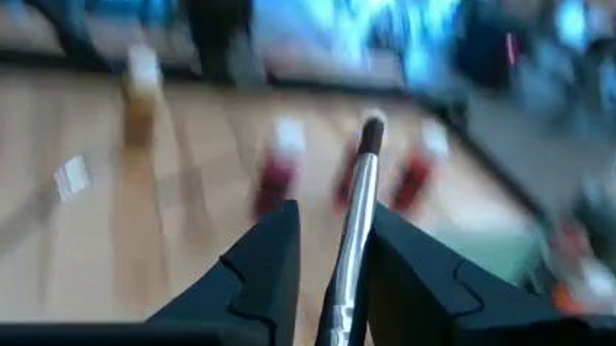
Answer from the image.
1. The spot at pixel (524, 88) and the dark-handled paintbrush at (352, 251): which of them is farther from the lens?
the spot at pixel (524, 88)
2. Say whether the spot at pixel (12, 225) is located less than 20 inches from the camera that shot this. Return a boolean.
true
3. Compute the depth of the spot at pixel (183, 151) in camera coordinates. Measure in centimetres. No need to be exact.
51 centimetres
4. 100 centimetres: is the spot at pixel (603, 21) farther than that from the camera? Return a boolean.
true
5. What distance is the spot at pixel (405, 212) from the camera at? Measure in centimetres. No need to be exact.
52 centimetres
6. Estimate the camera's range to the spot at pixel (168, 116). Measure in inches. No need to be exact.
22 inches
